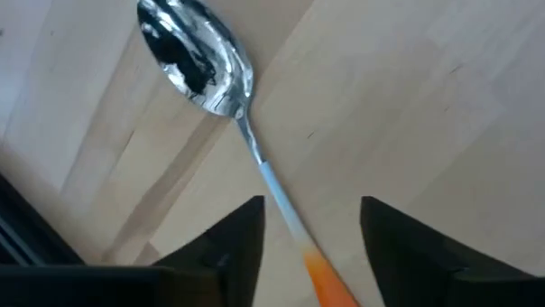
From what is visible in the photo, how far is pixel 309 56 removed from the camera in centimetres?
14.5

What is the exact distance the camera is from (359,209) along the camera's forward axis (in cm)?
9.0

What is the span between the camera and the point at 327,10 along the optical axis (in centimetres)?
14.0

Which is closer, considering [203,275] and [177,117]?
[203,275]

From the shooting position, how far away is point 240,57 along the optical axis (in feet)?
0.49

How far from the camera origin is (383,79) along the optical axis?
0.14 meters

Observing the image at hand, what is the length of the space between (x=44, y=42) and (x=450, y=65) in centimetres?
25.7

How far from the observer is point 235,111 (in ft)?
0.53

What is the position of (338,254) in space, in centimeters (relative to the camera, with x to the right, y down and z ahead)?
(3.6, 5.5, 15.8)

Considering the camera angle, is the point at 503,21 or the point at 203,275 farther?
the point at 503,21

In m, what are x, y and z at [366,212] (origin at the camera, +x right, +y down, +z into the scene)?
(0.029, 0.018, 0.088)

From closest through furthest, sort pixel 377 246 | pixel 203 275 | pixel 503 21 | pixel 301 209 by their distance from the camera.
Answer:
1. pixel 203 275
2. pixel 377 246
3. pixel 503 21
4. pixel 301 209

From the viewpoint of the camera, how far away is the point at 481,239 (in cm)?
13.4

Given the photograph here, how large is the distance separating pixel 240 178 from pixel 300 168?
0.119 feet

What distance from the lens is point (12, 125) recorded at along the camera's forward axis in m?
0.23

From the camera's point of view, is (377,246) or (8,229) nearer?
(377,246)

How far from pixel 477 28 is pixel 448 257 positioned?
10.9 cm

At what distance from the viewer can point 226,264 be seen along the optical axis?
6.1 cm

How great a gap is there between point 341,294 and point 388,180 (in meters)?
0.07

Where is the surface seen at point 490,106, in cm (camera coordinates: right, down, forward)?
(9.5, -2.0, 12.4)

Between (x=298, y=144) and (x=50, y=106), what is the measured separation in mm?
189

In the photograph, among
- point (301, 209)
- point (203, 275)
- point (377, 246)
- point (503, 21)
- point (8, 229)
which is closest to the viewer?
point (203, 275)

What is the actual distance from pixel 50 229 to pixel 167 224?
0.12 meters
